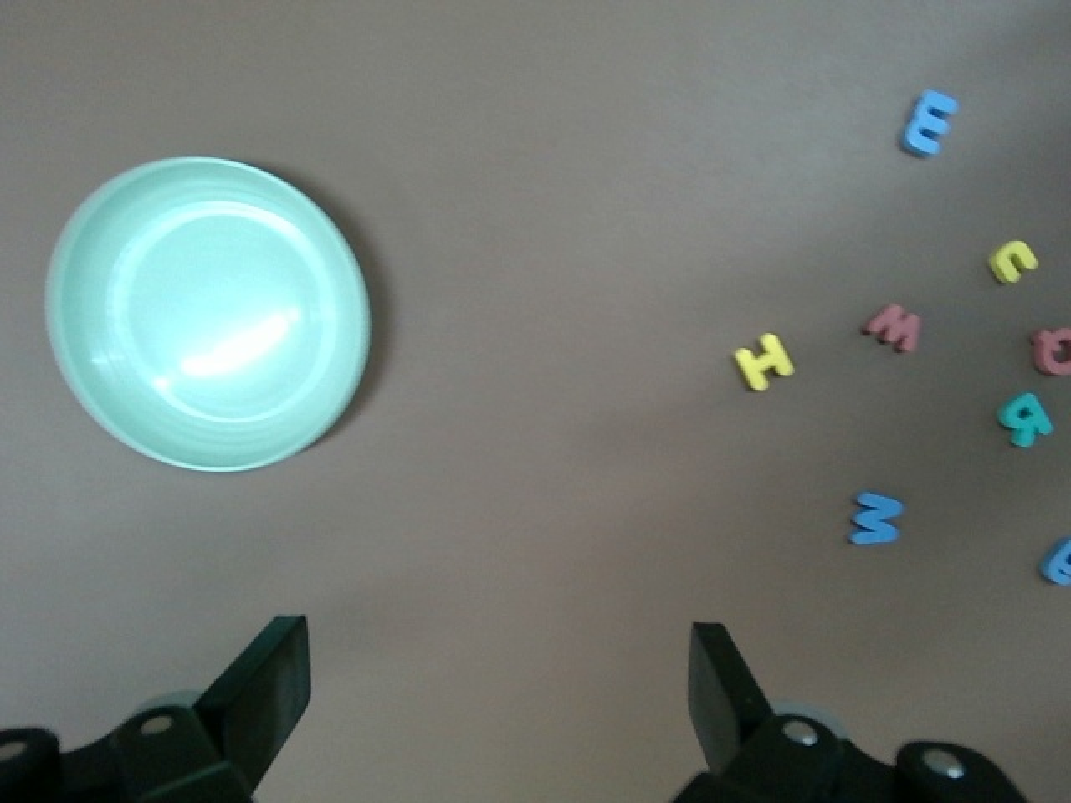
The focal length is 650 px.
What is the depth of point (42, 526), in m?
0.456
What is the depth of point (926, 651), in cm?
48.9
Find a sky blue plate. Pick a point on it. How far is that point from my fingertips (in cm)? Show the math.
Where the fingertips would meet: at (500, 653), depth ≈ 16.4 cm
Sky blue plate: at (206, 300), depth ≈ 43.0 cm
Forward = object depth − fingertip depth = 43.0 − 16.4 = 26.6 cm
Right of the fingertips ≈ -21.2 cm
Down from the fingertips ≈ -13.4 cm
Distance = √(forward² + right² + down²) = √(26.6² + (-21.2)² + (-13.4)²) = 36.6 cm
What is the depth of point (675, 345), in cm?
45.0
